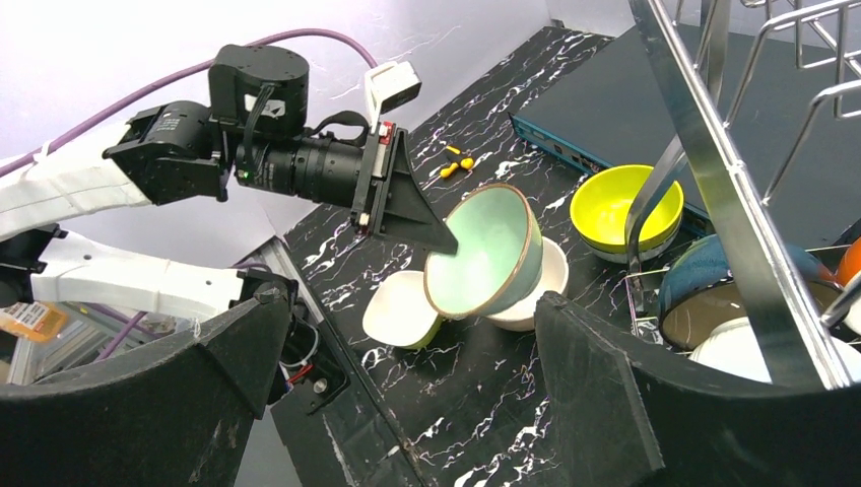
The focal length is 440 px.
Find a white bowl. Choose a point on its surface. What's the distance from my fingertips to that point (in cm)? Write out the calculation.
Where the fingertips would meet: pixel (407, 300), depth ~ 14.9 cm
White bowl: pixel (515, 320), depth ~ 46.0 cm
Ahead = object depth - fingertip depth = 46.0 - 14.9 = 31.1 cm
Right of the fingertips ~ 9.5 cm
Down from the fingertips ~ 5.7 cm
Straight-line distance = sqrt(ahead**2 + right**2 + down**2) = sqrt(31.1**2 + 9.5**2 + 5.7**2) = 33.0 cm
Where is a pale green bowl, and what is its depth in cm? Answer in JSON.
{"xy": [479, 279], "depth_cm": 38.5}
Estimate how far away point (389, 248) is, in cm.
69.5
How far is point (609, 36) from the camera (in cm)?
81.8
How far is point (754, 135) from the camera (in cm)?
49.8
